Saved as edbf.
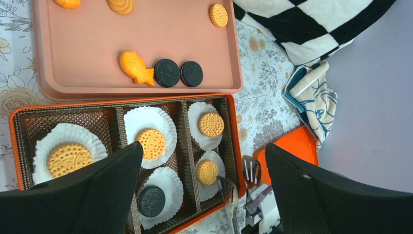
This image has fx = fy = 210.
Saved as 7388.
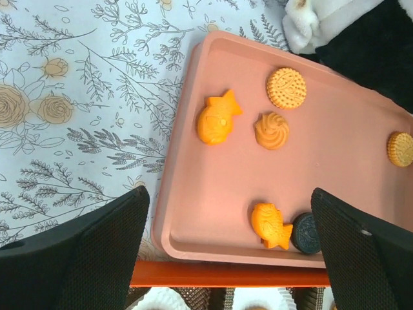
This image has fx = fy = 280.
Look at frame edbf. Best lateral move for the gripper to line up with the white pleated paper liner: left.
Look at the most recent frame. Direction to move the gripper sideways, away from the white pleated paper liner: left.
